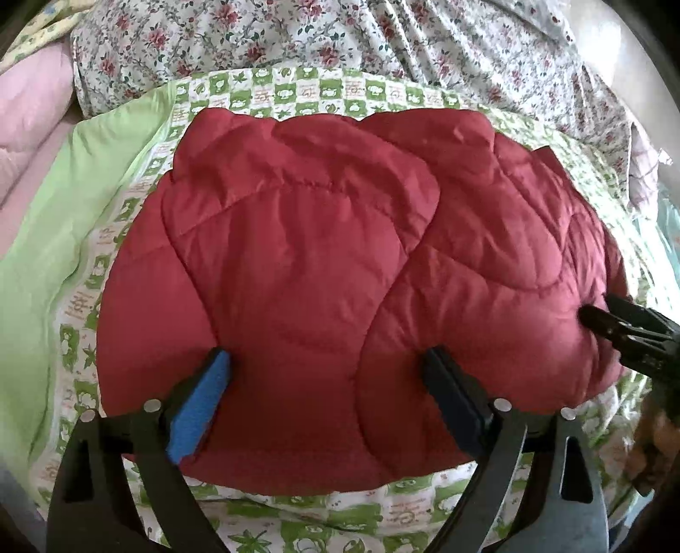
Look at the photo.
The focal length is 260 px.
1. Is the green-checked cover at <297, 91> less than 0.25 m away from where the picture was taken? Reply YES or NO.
NO.
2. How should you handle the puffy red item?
Grip a fold of it gently and lift slowly so the fabric doesn't snag or tear.
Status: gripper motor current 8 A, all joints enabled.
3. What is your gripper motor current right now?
My gripper motor current is 8 A.
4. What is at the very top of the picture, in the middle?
It is a pale fabric covered with a pattern of small flowers.
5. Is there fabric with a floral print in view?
Yes, there is fabric with a floral print in view.
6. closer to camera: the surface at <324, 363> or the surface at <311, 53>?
surface at <324, 363>
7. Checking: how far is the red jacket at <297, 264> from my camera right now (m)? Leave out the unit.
0.121
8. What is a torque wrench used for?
A torque wrench is used to tighten bolts or nuts to a specific torque.
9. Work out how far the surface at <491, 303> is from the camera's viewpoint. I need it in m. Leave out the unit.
0.109
